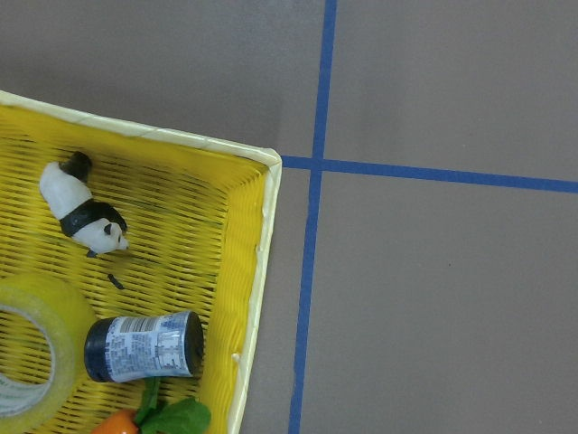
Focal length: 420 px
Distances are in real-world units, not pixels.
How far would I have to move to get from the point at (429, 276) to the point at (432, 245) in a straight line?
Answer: approximately 2.7 cm
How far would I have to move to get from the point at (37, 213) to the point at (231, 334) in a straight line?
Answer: approximately 19.3 cm
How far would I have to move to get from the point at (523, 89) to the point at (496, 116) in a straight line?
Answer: approximately 3.4 cm
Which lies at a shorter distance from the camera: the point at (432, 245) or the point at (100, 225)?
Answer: the point at (100, 225)
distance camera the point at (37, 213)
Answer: approximately 34.6 cm
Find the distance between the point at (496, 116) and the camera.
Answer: approximately 36.7 cm
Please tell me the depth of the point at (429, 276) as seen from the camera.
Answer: approximately 36.7 cm
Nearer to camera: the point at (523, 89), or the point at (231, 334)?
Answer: the point at (231, 334)
